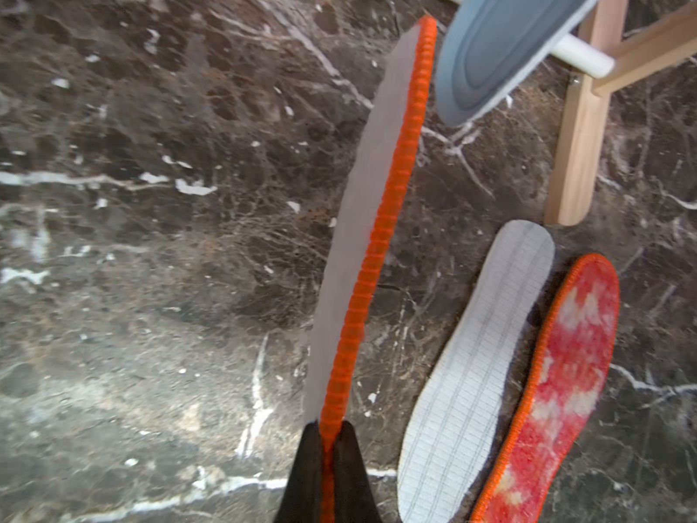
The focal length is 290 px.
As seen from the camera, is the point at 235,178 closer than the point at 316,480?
No

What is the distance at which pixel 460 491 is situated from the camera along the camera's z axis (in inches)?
8.70

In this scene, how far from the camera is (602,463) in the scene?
0.270 m

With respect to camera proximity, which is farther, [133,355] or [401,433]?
[401,433]

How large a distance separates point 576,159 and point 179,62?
284mm

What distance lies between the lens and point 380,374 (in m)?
0.201

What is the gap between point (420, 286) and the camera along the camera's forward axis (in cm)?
21.1

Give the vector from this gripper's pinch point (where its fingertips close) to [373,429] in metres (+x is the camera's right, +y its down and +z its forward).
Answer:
(0.024, 0.054, 0.105)

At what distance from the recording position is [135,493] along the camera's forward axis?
0.151m

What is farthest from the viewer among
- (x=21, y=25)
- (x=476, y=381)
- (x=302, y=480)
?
(x=476, y=381)

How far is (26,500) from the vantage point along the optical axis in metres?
0.134

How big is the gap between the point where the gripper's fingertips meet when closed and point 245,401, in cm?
9.9

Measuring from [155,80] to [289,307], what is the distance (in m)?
0.142

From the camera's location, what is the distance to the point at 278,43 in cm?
17.9

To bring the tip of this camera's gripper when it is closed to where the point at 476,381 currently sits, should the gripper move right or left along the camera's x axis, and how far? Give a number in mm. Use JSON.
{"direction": "right", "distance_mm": 102}

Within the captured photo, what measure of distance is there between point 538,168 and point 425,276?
127 mm

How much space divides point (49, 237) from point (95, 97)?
73 mm

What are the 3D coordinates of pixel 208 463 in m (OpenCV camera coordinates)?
(-0.084, 0.112, 0.163)

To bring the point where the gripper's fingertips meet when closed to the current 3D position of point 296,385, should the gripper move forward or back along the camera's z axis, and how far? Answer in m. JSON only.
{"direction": "forward", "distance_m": 0.087}

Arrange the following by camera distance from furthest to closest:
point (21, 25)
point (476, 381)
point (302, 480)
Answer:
point (476, 381)
point (21, 25)
point (302, 480)

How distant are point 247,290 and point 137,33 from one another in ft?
0.477

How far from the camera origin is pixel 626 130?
278 millimetres

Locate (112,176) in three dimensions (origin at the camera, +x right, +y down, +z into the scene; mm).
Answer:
(-129, -43, 149)

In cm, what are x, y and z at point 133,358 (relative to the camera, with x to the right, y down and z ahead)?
(-12.0, 5.0, 15.1)

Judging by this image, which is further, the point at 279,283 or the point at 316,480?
the point at 279,283

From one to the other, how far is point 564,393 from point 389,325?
0.158 meters

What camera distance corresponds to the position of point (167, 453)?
156mm
